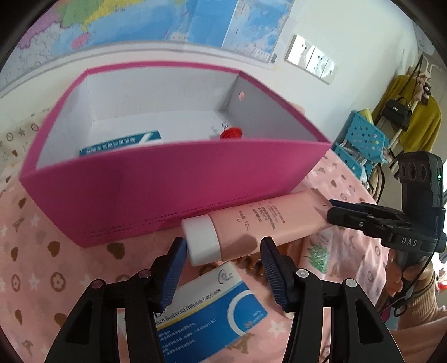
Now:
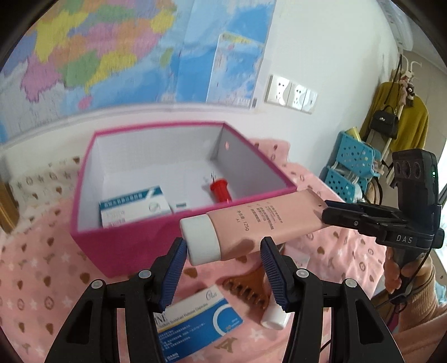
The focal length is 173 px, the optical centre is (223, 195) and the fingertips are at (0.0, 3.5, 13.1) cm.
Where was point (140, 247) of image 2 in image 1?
[123, 194]
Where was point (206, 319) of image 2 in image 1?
[218, 313]
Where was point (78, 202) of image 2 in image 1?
[45, 136]
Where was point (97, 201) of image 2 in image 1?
[78, 148]
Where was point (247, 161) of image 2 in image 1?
[265, 111]
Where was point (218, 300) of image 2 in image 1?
[235, 285]
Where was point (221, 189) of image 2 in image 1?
[235, 137]
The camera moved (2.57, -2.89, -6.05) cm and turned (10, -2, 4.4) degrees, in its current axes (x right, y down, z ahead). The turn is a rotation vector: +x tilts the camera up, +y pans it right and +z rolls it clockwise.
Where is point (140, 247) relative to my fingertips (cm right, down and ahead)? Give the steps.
In image 1: (123, 194)
Lens distortion: too large to triangulate
Depth by eye ≈ 16.1 cm
Right of the camera ≈ -8.8 cm
Down from the camera ≈ 5.5 cm
From the fingertips = (right, down, depth) − fingertips = (-8.8, 5.5, 16.1) − (0.0, 3.5, 13.1) = (-8.8, 2.0, 3.0) cm
Would the fingertips close on that exact spot? no
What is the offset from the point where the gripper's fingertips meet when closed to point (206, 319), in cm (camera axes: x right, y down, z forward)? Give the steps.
In image 1: (218, 313)
Lens distortion: too large to triangulate
Depth by eye ≈ 15.0 cm
Right of the camera ≈ -1.9 cm
Down from the camera ≈ 13.4 cm
From the fingertips = (right, down, depth) − fingertips = (-1.9, 13.4, 15.0) − (0.0, 3.5, 13.1) = (-1.9, 9.9, 1.9) cm
Would the fingertips close on that exact spot? no
